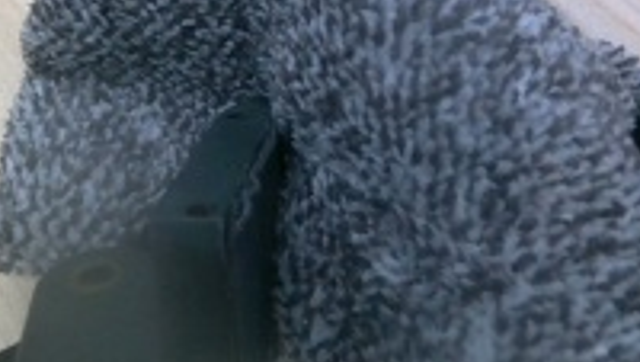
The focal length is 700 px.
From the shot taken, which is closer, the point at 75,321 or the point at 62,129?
the point at 75,321

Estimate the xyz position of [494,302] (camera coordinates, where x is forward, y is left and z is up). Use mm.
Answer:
(73, -18, -13)

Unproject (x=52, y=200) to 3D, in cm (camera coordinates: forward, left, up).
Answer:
(9.4, 3.4, -0.2)

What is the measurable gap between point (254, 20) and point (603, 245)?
53 millimetres

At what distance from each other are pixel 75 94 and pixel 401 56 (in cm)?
4.9

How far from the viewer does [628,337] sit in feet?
0.231

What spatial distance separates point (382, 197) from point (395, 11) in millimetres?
22

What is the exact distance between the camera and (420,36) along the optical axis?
0.080 meters

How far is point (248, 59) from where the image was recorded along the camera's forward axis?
9.7cm

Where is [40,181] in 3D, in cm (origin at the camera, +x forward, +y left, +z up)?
(9.5, 3.6, 0.0)

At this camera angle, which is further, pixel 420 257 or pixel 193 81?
pixel 193 81

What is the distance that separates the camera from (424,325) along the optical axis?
0.076 m

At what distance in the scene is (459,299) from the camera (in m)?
0.075

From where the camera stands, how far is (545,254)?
0.241 ft

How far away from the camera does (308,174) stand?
0.086 metres

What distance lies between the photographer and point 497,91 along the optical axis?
7.7cm

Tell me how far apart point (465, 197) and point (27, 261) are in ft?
0.186

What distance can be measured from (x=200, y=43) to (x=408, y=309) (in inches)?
1.86

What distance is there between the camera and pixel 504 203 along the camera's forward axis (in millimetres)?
75

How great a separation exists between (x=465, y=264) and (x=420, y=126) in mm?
16
